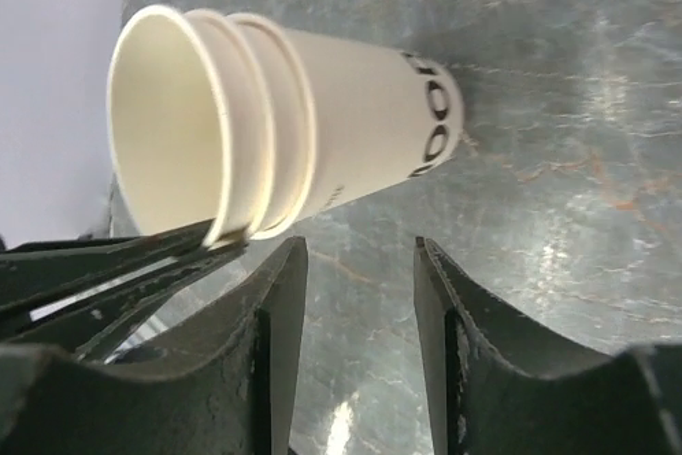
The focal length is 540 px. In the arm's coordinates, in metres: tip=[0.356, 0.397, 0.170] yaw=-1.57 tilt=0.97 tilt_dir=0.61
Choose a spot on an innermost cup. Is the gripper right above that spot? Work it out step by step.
Innermost cup: pixel (167, 137)
Where the gripper would land: (560, 186)
Offset right in the picture ≈ -0.112 m
Offset up in the picture ≈ 0.027 m
Picture right, in the arm's axes = (cos(yaw), sin(yaw)) = (cos(-1.57), sin(-1.57)) = (0.001, -1.000)
Picture up, in the arm's axes = (-sin(yaw), cos(yaw)) = (1.000, 0.001)
Move = offset right * picture right + offset up * picture up = -0.112 * (0.001, -1.000) + 0.027 * (1.000, 0.001) = (0.027, 0.112) m
Target = tip + move = (0.356, 0.397) + (0.027, 0.112) = (0.383, 0.509) m
Distance to move = sqrt(0.027^2 + 0.112^2) = 0.115 m
Lined up (within 0.02 m)? 0.115 >= 0.02, so no
